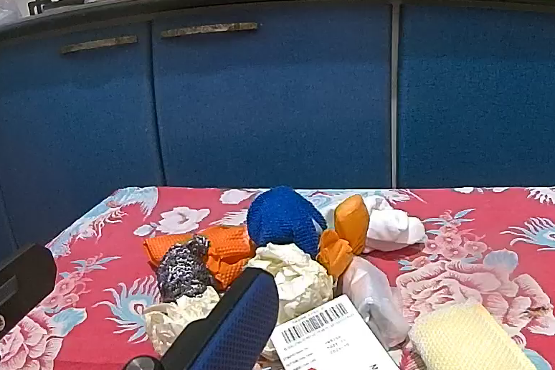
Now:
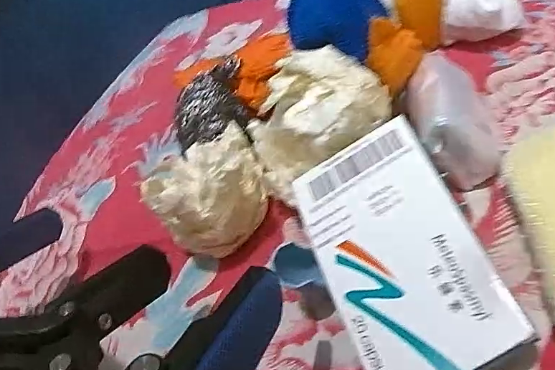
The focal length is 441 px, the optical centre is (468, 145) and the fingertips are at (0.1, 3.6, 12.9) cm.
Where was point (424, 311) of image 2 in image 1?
out of view
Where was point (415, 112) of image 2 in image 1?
[350, 295]
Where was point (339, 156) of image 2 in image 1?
[304, 316]
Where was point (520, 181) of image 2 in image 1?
[423, 341]
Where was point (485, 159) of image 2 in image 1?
[398, 329]
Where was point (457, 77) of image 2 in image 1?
[377, 274]
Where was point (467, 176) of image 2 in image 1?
[386, 340]
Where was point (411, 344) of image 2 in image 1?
out of view
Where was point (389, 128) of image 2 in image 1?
[337, 302]
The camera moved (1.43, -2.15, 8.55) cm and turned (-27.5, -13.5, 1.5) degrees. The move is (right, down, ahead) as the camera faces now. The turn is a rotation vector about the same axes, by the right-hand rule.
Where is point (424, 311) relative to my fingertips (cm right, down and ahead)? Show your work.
Match in image 1: out of view, so can't triangulate
Estimated depth ≈ 11.8 cm
Right of the camera ≈ -1.2 cm
Down from the camera ≈ 4.7 cm
Offset = (right, down, depth) − fingertips = (-1.2, 4.7, 11.8) − (0.1, 3.6, 12.9) = (-1.3, 1.1, -1.1) cm
Would closing now pinch that exact spot? yes
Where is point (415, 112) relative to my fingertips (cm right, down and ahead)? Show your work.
Match in image 1: (350, 295)
Lens distortion: too large to triangulate
Estimated depth ≈ 18.7 cm
Right of the camera = (x − centre x) × depth / focal length = (415 − 468) × 18.7 / 441 = -2.2 cm
Down from the camera = (y − centre y) × depth / focal length = (112 − 145) × 18.7 / 441 = -1.4 cm
Offset = (right, down, depth) − fingertips = (-2.2, -1.4, 18.7) − (0.1, 3.6, 12.9) = (-2.3, -5.0, 5.8) cm
Would closing now pinch that exact spot? no
